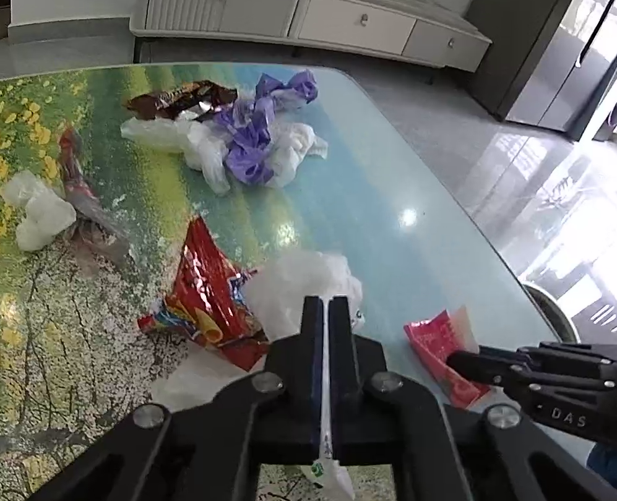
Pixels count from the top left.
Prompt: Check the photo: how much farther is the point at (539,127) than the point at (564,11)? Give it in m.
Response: approximately 0.85 meters

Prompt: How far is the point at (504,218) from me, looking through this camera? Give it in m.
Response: approximately 1.27 meters

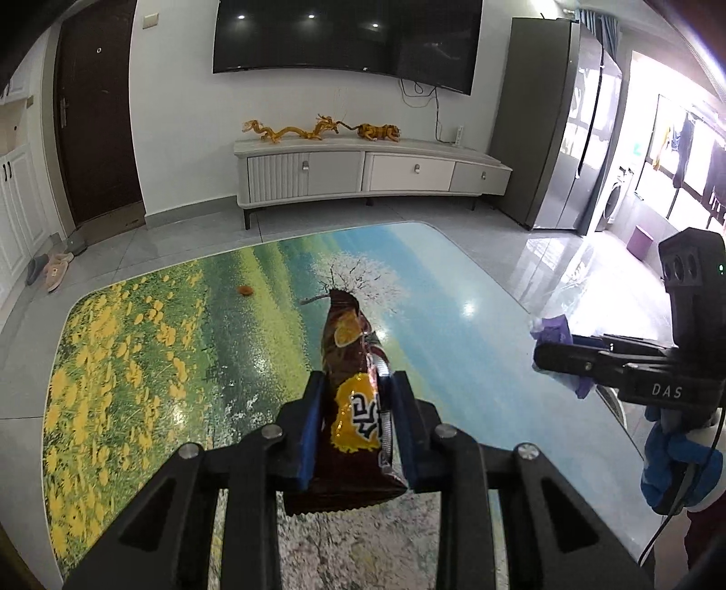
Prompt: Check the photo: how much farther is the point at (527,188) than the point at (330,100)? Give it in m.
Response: approximately 0.40 meters

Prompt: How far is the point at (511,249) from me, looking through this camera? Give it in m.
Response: approximately 1.48 meters

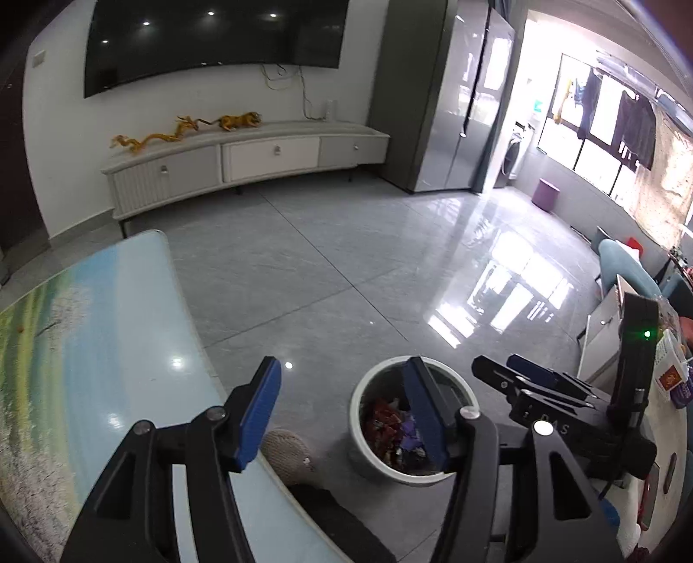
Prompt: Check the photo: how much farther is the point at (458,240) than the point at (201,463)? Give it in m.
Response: approximately 1.41 meters

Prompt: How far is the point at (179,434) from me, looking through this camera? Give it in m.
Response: approximately 0.07 meters

